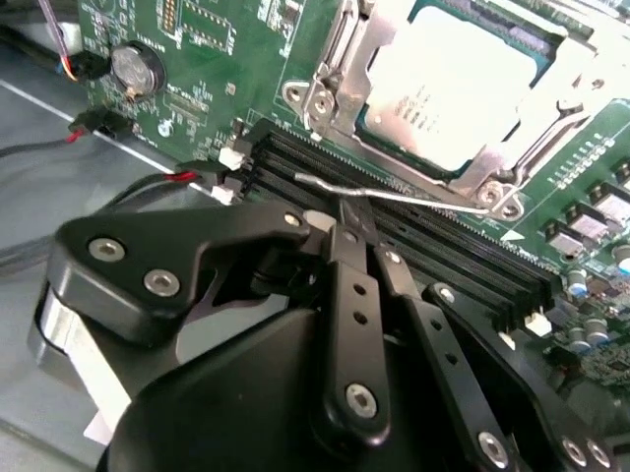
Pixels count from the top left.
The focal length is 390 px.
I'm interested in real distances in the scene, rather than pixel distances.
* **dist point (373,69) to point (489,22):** 3.5 centimeters.
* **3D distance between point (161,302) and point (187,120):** 12.8 centimeters.
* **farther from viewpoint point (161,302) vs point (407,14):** Point (407,14).
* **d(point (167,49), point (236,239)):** 10.5 centimeters.
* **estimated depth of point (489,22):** 10.9 centimeters.
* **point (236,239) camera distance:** 9.4 centimeters.
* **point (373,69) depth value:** 12.5 centimeters.
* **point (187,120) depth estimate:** 17.5 centimeters.
